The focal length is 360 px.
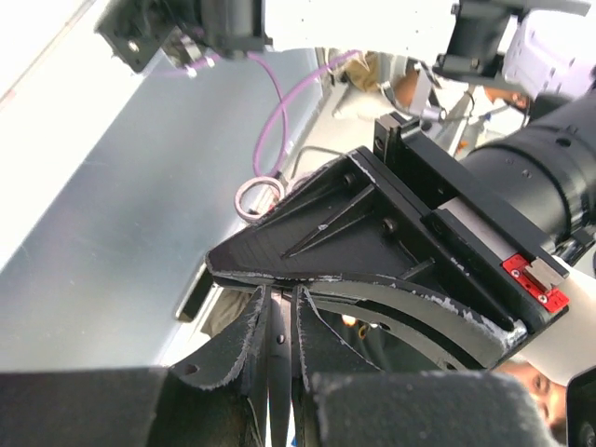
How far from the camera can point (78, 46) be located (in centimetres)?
36.5

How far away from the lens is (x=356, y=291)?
145mm

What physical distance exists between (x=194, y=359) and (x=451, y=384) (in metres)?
0.055

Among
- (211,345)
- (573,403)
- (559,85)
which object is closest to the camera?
(211,345)

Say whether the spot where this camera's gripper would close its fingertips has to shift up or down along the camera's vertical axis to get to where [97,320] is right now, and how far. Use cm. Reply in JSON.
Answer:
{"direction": "down", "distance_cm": 11.2}

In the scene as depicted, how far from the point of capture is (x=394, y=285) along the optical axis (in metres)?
0.133

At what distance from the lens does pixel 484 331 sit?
0.117 m

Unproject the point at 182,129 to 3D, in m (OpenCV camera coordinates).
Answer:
(-0.182, -0.144, 0.540)

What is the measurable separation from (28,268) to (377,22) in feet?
1.512

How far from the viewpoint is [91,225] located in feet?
1.487

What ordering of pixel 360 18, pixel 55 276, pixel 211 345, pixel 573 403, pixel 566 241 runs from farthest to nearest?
1. pixel 55 276
2. pixel 360 18
3. pixel 566 241
4. pixel 573 403
5. pixel 211 345

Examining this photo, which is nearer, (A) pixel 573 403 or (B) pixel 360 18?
(A) pixel 573 403

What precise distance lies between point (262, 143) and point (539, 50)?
537mm

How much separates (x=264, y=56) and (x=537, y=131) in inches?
23.47

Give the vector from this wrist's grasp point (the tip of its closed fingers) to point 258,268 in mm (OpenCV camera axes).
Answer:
(-11, -7, 5)

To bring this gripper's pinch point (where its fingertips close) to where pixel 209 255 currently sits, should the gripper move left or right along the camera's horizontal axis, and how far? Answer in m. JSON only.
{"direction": "left", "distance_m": 0.034}

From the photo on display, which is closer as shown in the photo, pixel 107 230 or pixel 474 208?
pixel 474 208

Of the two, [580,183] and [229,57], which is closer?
[580,183]

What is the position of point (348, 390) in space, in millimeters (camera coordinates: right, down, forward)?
(4, 15, 32)

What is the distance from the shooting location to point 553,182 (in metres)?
0.142

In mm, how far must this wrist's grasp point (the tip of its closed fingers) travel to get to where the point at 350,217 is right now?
41

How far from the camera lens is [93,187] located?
1.433 ft

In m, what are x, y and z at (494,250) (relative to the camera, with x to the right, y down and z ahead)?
(0.064, 0.008, 0.121)

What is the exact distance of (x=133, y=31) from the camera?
40.3cm

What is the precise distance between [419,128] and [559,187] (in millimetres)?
59

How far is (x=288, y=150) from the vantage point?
85.7 centimetres

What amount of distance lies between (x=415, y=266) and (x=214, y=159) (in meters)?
0.556
